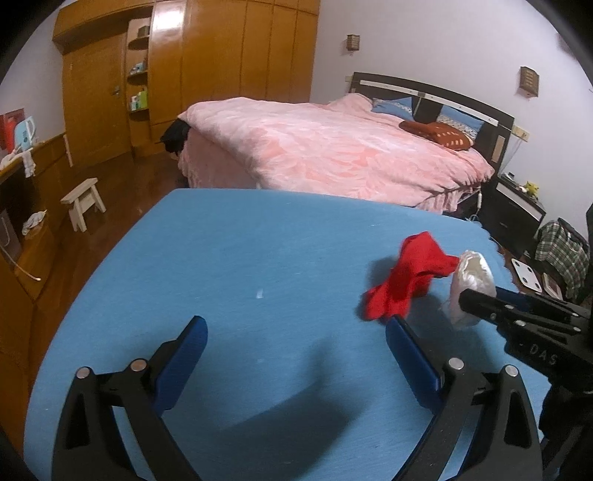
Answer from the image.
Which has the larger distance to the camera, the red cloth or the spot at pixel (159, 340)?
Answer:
The red cloth.
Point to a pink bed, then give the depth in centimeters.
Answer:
(334, 148), 51.5 cm
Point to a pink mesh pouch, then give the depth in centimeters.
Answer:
Not in the image.
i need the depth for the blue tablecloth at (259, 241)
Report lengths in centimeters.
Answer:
25.6 cm.
